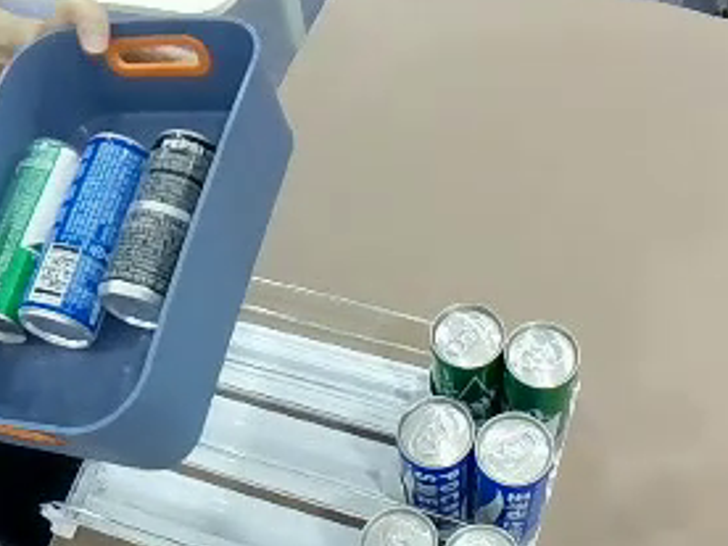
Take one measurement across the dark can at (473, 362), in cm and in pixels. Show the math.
Physical size: about 4.7 cm
Endpoints: (433, 362), (502, 362)
Apparent size = 502 - 433 = 69 px
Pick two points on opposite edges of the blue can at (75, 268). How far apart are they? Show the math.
Physical size: about 14.0 cm
Endpoints: (51, 342), (121, 134)
Apparent size = sqrt((121 - 51)^2 + (342 - 134)^2) = 219 px
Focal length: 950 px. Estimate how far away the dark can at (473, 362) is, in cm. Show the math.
Distance from the camera = focal length * physical size / apparent size = 950 * 4.7 / 69 = 64.7 cm
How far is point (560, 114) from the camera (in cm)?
89.7
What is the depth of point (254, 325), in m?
0.834
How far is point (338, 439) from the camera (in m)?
0.773
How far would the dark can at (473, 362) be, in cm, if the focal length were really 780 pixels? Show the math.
Distance from the camera = focal length * physical size / apparent size = 780 * 4.7 / 69 = 53.1 cm
